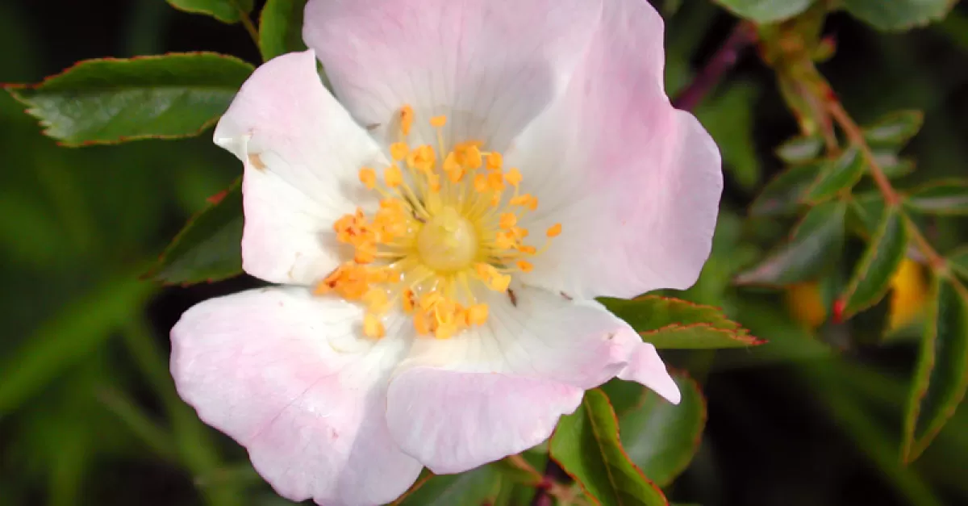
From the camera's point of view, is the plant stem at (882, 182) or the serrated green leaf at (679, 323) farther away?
It's the plant stem.

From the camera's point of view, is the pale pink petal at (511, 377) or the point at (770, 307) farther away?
It's the point at (770, 307).

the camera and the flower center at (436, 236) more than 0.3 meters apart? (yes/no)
No.

